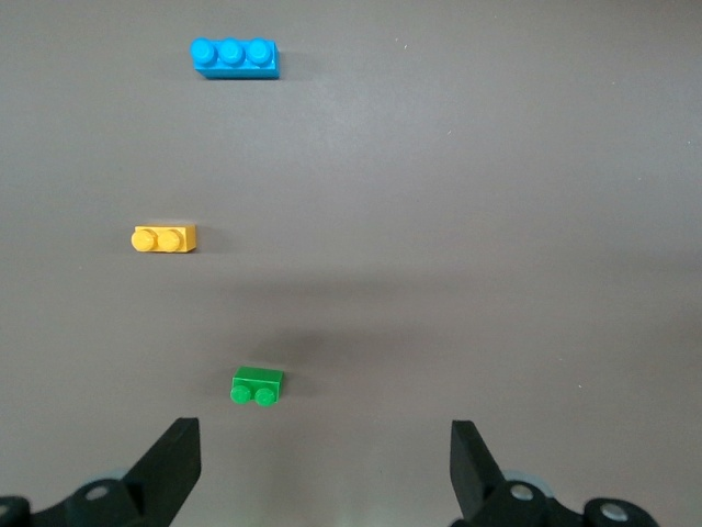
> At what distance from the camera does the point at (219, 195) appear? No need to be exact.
55cm.
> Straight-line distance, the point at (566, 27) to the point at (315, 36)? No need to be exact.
31cm.
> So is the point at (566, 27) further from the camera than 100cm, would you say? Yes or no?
No.
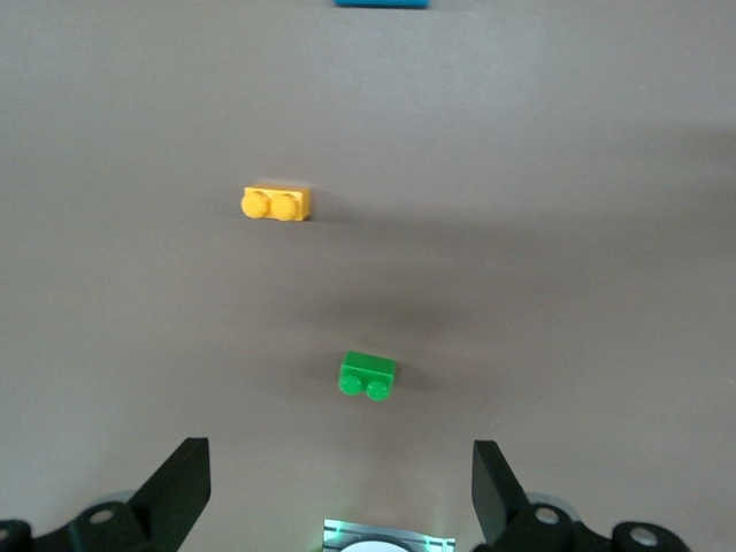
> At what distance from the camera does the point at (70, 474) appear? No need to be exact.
68cm.
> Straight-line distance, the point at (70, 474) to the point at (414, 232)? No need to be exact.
65cm.
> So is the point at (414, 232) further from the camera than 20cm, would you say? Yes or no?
Yes.
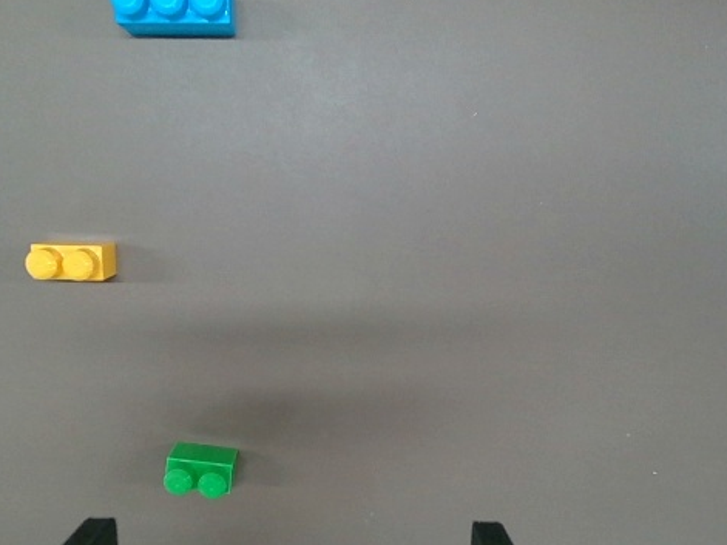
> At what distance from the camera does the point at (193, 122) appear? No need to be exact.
54cm.
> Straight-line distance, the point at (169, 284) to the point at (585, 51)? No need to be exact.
44cm.
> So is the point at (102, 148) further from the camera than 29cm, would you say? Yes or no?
Yes.
